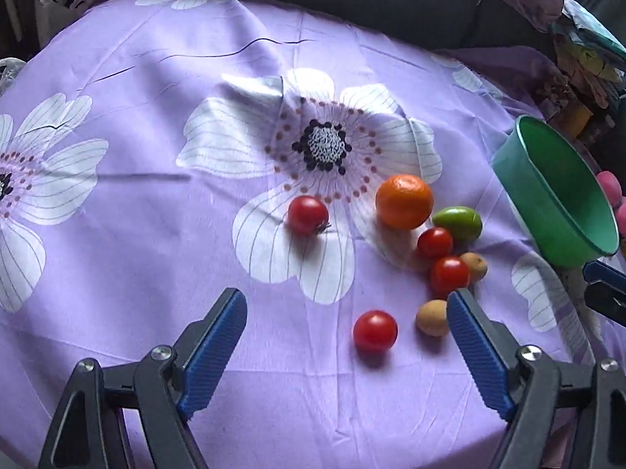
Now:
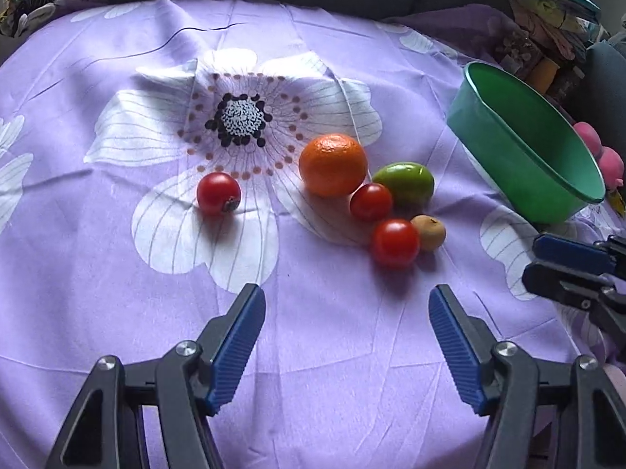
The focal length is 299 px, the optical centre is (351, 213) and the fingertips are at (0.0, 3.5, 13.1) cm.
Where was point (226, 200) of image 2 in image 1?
[318, 224]
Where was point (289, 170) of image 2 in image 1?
[364, 199]
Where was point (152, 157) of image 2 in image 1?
[246, 171]
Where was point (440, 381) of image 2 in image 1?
[472, 387]
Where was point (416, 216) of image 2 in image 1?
[464, 252]
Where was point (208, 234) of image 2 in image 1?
[297, 250]
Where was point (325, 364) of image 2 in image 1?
[388, 367]
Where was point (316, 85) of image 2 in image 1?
[389, 123]
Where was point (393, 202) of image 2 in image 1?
[452, 245]
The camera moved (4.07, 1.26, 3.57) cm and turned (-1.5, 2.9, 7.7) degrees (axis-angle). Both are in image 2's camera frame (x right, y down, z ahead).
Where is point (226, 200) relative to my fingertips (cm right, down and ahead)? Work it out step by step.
Same point in image 1: (318, 224)
Lens distortion: too large to triangulate
Depth by eye ≈ 15.9 cm
Right of the camera ≈ -7.1 cm
Down from the camera ≈ -0.7 cm
Offset = (right, down, depth) - fingertips = (-7.1, -0.7, 15.9) - (0.0, 3.5, 13.1) = (-7.1, -4.2, 2.8) cm
If I closed now, would that point be between the fingertips? no
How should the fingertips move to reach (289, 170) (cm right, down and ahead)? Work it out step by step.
Same point in image 1: (364, 199)
Lens distortion: small
Corrected for the turn = (364, 199) rotated by (1.5, -2.9, -7.7) degrees = (346, 191)
Shift in x = 346 - 289 = 57 px
Pixels from centre = 346 - 351 = -5 px
Depth = (focal length * move right - pixels from centre * move ahead) / shift = (299 * 4.07 - (-5) * 3.57) / 57 = (1216.93 - (-17.85)) / 57 = 1234.78 / 57 = 21.7 cm
Right of the camera = (x - centre x) * depth / focal length = (289 - 351) * 21.7 / 299 = -4.5 cm
Down from the camera = (y - centre y) * depth / focal length = (170 - 213) * 21.7 / 299 = -3.1 cm
Offset = (right, down, depth) - fingertips = (-4.5, -3.1, 21.7) - (0.0, 3.5, 13.1) = (-4.5, -6.6, 8.6) cm
If I closed now, would that point be between the fingertips? no
